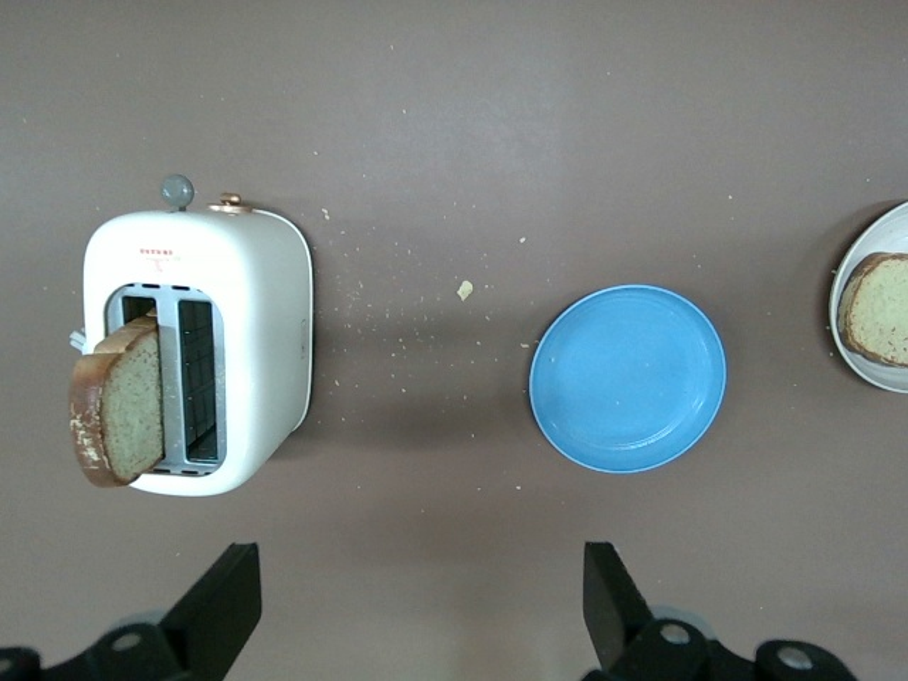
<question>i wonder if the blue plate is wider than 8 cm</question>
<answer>Yep</answer>
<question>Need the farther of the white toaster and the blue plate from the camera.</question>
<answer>The blue plate</answer>
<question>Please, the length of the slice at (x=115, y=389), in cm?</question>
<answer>10.4 cm</answer>
